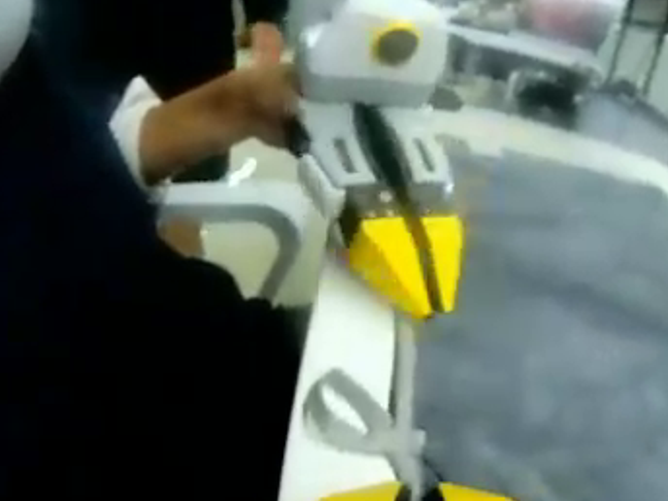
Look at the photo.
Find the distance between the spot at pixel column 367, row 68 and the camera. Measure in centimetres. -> It's 19.9 cm away.
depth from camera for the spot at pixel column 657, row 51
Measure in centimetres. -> It's 337.6 cm away.
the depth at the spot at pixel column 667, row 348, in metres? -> About 0.164 m from the camera.
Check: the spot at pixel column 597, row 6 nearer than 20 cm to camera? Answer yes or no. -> no
